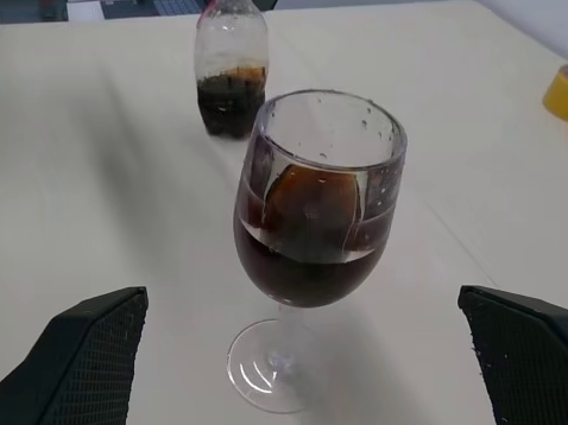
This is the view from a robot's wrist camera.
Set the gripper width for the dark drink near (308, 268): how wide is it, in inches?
2.5
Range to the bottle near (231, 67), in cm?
40.7
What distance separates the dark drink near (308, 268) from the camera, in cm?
18.7
